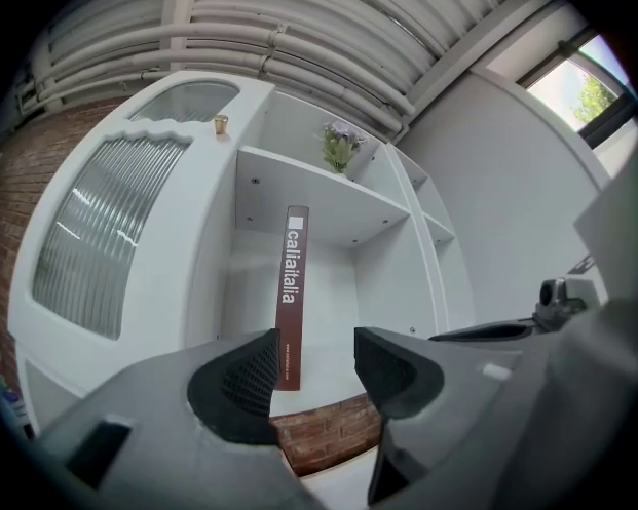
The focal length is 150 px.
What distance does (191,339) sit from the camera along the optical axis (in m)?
0.109

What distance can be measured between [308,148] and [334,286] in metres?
0.475

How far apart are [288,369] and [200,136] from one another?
31.2 centimetres

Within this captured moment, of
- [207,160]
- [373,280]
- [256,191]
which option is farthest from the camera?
[373,280]

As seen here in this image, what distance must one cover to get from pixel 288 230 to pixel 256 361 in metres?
0.167

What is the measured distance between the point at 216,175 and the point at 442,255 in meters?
0.683

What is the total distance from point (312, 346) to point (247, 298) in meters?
0.211

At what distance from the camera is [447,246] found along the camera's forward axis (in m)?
0.480

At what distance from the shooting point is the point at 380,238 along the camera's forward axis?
43.1 cm

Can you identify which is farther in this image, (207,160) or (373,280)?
(373,280)

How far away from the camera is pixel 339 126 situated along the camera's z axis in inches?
13.96

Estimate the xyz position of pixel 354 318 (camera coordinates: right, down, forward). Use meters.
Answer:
(0.112, 0.198, 0.456)

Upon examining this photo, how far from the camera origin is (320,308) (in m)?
0.419

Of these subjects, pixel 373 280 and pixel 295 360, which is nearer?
pixel 295 360

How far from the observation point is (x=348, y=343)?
420 mm

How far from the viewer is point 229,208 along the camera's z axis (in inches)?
9.69

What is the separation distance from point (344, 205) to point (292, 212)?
0.146 m

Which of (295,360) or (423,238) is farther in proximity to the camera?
(423,238)

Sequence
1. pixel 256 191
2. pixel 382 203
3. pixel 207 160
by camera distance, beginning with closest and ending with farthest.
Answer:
1. pixel 207 160
2. pixel 256 191
3. pixel 382 203

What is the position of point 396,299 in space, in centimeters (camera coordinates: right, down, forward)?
(19.1, 11.0, 35.4)

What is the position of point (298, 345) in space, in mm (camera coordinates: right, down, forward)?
(-24, 104, 162)

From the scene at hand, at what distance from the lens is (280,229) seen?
405 mm

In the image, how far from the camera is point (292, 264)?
19.2 centimetres
